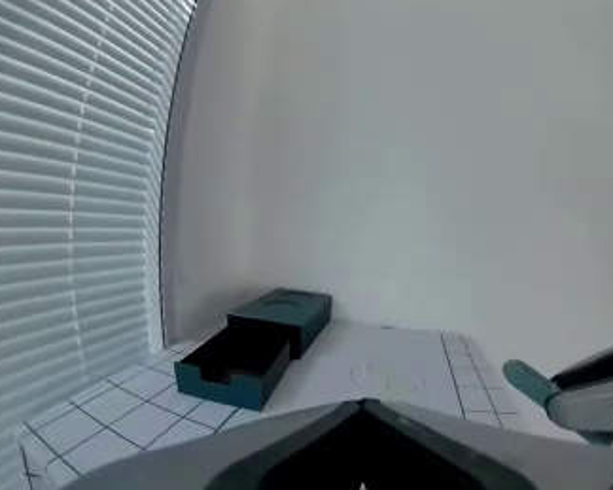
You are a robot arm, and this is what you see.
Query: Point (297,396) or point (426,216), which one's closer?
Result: point (297,396)
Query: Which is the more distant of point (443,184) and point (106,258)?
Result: point (443,184)
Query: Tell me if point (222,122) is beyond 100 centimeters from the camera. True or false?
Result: False
